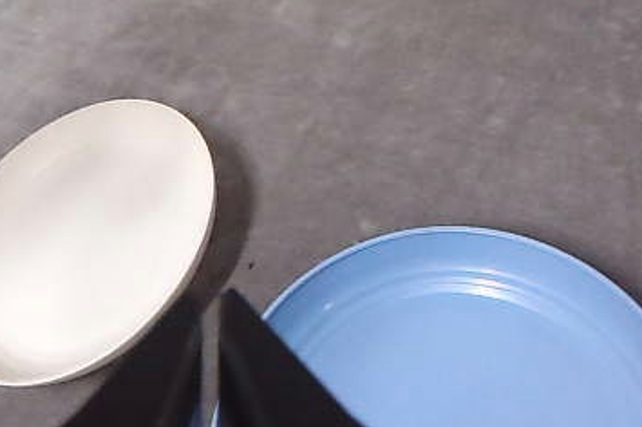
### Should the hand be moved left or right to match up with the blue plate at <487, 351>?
Right.

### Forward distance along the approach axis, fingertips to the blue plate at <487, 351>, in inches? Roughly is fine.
Estimated 8 inches.

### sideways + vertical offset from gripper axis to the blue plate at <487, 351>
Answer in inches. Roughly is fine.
Go 5 inches right and 6 inches down.

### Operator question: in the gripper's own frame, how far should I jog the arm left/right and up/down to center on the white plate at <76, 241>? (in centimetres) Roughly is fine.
Move 8 centimetres left and 18 centimetres down.

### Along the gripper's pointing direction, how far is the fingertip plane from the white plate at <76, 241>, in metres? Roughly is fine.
Roughly 0.35 metres.

